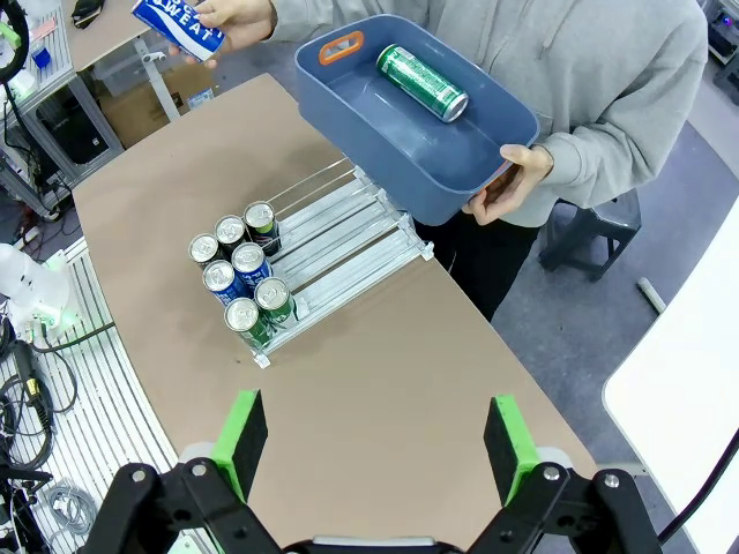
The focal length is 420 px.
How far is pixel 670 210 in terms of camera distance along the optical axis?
1926 millimetres

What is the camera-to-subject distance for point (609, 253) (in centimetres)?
169.0

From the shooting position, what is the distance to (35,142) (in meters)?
1.537

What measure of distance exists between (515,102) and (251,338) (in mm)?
532

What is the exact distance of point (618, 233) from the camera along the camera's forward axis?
143.8 centimetres

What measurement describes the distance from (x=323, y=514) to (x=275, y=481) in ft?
0.321

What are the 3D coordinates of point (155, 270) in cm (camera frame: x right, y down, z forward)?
(-43.2, -3.4, 76.6)

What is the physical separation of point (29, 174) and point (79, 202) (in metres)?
1.444

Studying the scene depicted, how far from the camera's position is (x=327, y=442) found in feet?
2.166

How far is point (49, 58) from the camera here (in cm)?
121.0

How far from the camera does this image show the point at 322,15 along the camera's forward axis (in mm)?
541

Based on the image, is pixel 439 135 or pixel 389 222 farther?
pixel 389 222

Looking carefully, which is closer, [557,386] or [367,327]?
[367,327]

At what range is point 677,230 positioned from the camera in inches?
73.99

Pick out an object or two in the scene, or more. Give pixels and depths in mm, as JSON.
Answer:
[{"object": "blue bin", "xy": [450, 149], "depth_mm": 571}, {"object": "green can", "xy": [422, 80], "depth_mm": 532}]

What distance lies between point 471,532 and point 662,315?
0.610 metres

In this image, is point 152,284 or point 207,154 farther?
point 207,154

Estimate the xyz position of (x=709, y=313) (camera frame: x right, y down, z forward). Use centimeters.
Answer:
(82.3, 6.3, 75.7)
